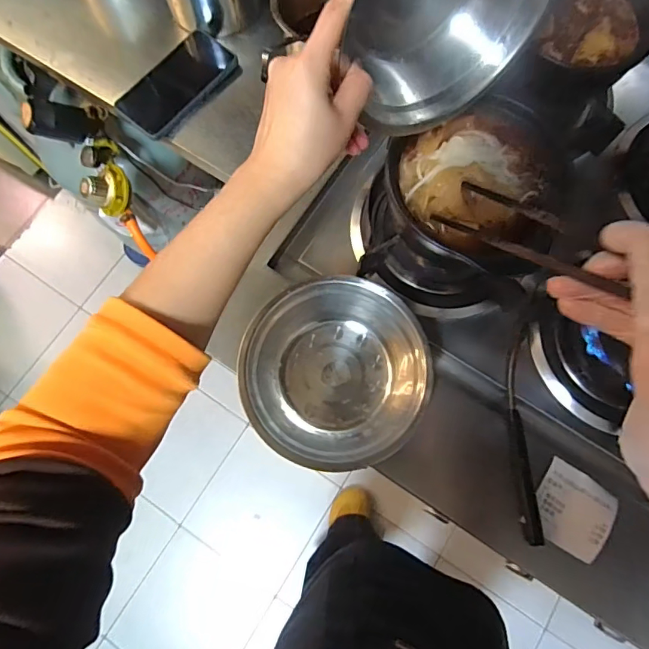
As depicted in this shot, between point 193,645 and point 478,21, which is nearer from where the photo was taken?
point 478,21

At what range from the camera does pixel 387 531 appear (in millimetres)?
1211

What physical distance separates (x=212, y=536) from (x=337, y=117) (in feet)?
3.905

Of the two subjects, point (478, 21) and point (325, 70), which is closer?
point (325, 70)

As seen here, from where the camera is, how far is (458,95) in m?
0.409

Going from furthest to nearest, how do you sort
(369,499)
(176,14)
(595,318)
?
1. (369,499)
2. (176,14)
3. (595,318)

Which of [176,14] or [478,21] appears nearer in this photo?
[478,21]

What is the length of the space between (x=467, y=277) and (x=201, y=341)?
34.3cm

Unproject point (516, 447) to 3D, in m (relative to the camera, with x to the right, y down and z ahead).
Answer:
(0.210, 0.132, 0.518)

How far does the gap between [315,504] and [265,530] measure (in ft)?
0.471

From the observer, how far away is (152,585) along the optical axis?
1.203 meters

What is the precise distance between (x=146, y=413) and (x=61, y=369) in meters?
0.051

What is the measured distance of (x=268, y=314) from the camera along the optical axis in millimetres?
498

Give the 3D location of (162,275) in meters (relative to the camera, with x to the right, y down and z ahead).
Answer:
(-0.099, -0.031, 0.290)

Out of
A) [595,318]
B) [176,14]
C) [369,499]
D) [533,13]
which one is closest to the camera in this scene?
[595,318]

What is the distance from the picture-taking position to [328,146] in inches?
12.26

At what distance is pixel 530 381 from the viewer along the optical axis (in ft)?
1.797

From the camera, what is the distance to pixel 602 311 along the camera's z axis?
10.57 inches

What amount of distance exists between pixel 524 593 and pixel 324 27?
1.347m

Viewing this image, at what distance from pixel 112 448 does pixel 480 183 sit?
13.67 inches

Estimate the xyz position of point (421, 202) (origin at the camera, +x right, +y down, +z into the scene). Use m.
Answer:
(0.092, -0.117, 0.439)

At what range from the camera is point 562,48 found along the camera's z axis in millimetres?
502

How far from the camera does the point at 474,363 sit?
571 mm
